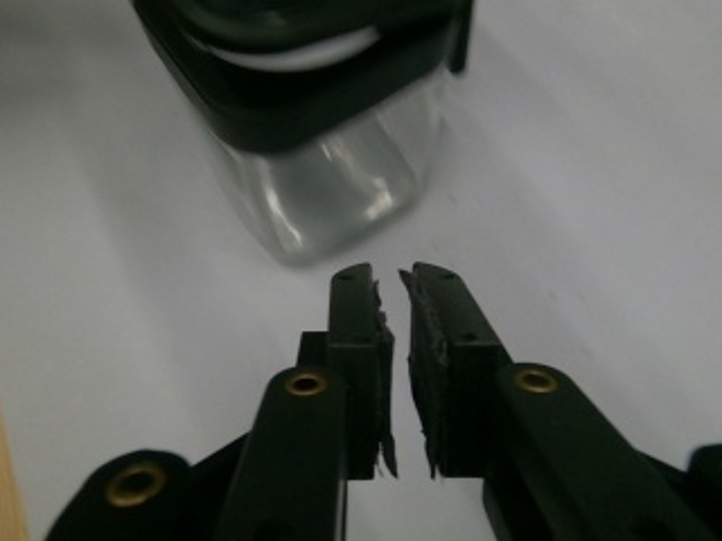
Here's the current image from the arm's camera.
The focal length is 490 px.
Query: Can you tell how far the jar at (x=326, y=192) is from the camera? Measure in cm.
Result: 19.6 centimeters, roughly.
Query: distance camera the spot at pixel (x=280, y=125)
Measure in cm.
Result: Maybe 11.2 centimeters.
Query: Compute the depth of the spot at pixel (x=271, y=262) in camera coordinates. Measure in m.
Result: The depth is 0.184 meters.
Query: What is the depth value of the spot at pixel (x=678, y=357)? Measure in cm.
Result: It's roughly 16.9 centimeters from the lens.
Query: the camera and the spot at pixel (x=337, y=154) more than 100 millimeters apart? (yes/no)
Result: Yes
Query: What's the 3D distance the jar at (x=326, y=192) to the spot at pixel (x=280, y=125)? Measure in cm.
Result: Around 8.4 centimeters, point to point.
